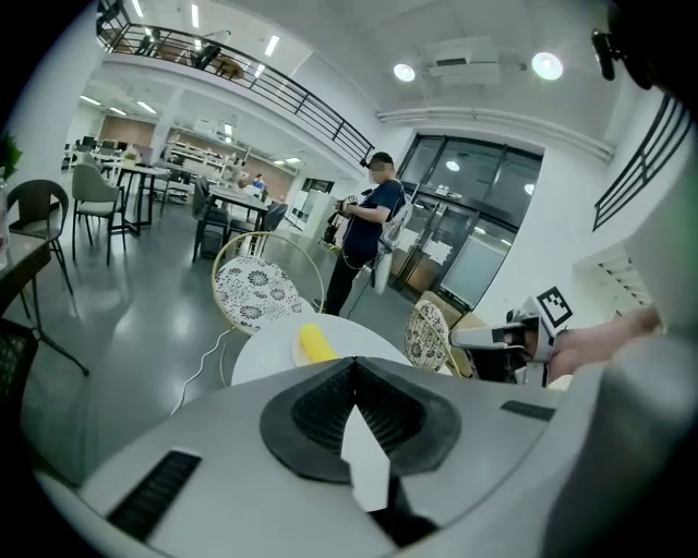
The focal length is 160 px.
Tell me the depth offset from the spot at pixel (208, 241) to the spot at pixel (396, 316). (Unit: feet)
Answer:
3.9 feet
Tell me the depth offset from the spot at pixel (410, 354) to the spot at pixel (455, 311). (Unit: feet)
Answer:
5.7 feet
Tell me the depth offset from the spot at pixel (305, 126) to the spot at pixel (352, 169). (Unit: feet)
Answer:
4.6 feet
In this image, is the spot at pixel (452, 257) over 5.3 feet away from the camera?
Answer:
yes
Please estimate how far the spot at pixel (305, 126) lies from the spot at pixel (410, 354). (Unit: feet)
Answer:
16.8 feet
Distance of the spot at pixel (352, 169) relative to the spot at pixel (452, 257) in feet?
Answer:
12.9 feet
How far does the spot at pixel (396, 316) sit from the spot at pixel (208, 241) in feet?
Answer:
9.5 feet
